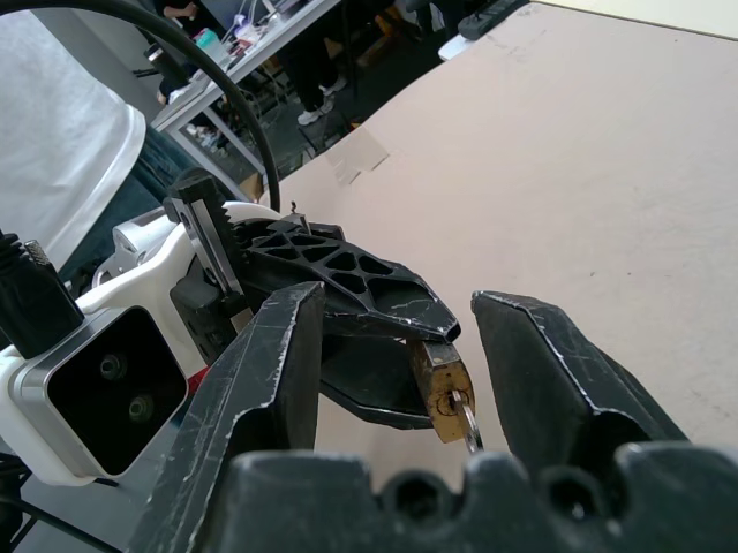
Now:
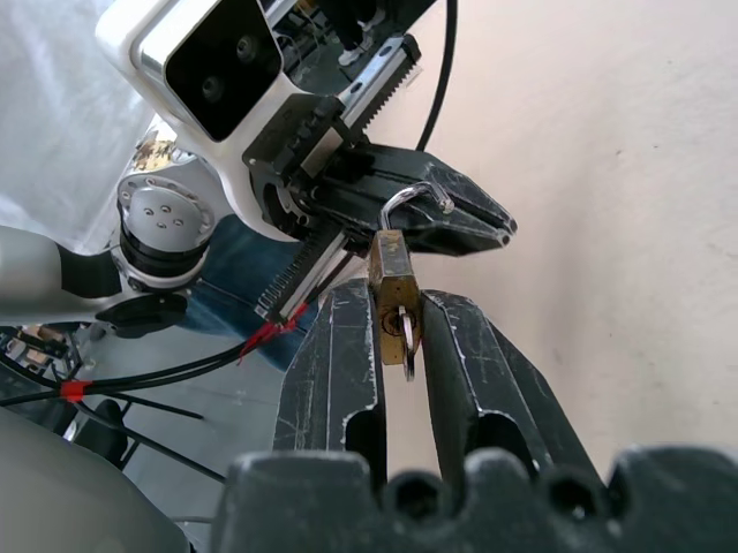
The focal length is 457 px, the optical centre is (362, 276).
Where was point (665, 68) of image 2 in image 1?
[629, 195]
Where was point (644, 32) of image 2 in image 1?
[606, 156]
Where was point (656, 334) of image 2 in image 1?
hidden
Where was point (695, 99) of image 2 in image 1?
[661, 232]
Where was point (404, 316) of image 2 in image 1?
on the gripper
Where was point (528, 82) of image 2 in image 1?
[494, 186]
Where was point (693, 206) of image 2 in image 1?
[668, 347]
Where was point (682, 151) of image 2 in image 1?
[652, 285]
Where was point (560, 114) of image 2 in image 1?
[528, 225]
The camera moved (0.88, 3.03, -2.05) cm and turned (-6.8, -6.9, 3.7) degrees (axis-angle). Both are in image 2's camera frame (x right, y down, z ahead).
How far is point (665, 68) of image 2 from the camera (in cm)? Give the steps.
In image 1: (629, 195)
Lens distortion: small
Corrected for the turn = (629, 195) rotated by (6.8, 6.9, -3.7) degrees = (711, 107)
Disparity in x = 711 - 665 = 46 px
Pixels from centre = 711 - 362 = 349 px
Depth = (focal length × move right - pixels from centre × move ahead) / disparity = (457 × 0.88 - 349 × (-2.05)) / 46 = (402.16 - (-715.45)) / 46 = 1117.61 / 46 = 24.3 cm
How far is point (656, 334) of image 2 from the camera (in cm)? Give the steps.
In image 1: hidden, so can't triangulate
Depth ≈ 18.1 cm
